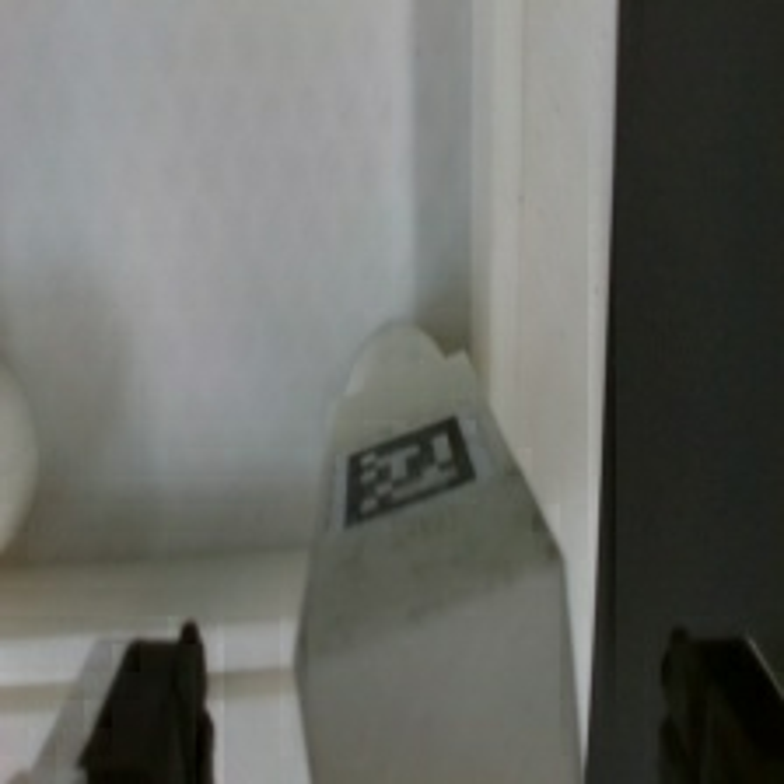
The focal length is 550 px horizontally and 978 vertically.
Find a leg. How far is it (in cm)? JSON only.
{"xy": [439, 596], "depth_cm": 6.5}
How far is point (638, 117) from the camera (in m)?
0.149
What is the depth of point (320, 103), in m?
0.142
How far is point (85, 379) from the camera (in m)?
0.147
